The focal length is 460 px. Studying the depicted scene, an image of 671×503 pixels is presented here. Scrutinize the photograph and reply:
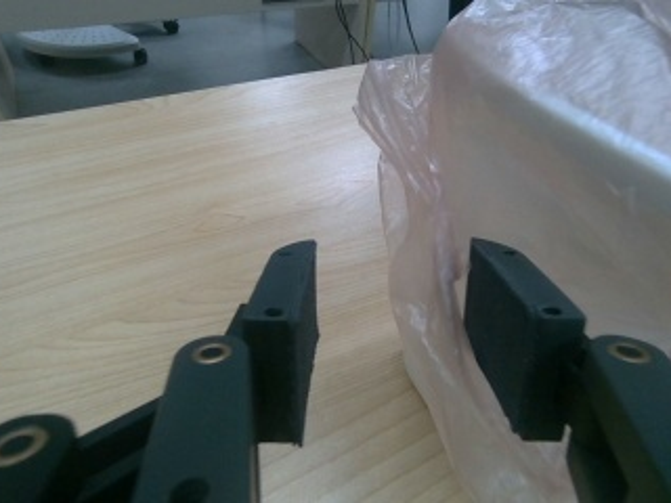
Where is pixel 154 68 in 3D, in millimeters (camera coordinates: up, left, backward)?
(701, 692, -1738)

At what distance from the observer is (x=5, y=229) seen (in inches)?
10.78

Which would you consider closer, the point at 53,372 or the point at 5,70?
the point at 53,372

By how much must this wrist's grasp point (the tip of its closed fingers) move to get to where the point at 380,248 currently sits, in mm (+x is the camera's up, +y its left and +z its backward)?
(8, -15, -172)

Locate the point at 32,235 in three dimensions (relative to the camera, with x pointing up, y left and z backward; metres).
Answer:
(0.009, 0.180, -0.272)

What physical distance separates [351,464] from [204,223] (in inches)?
6.78

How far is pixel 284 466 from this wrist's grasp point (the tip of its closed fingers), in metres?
0.12

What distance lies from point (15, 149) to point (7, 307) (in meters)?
0.16

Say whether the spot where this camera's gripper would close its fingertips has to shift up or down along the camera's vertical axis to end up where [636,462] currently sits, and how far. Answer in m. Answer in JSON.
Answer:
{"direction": "down", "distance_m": 0.017}

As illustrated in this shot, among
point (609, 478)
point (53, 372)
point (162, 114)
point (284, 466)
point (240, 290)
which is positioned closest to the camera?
point (609, 478)

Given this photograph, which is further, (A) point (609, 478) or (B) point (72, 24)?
(B) point (72, 24)

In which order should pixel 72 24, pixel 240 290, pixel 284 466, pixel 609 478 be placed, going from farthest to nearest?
pixel 72 24
pixel 240 290
pixel 284 466
pixel 609 478

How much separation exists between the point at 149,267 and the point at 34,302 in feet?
0.19

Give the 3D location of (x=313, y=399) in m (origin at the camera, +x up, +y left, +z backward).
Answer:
(-0.068, 0.010, -0.209)

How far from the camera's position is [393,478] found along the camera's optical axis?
7.33 inches

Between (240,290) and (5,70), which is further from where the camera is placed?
(5,70)

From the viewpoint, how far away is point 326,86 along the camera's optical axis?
44.1cm

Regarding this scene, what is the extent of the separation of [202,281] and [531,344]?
0.21 metres

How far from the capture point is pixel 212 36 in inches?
78.88

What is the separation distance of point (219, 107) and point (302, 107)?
0.240 feet

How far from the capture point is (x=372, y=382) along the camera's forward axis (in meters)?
0.22

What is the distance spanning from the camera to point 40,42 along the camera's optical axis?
1.61m

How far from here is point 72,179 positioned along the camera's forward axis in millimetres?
312

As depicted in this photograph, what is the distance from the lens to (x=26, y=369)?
0.21 meters

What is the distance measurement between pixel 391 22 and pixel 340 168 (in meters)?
1.70

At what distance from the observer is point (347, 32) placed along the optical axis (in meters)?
1.59

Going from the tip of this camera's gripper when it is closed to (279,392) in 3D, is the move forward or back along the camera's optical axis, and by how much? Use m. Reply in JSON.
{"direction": "back", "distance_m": 0.035}
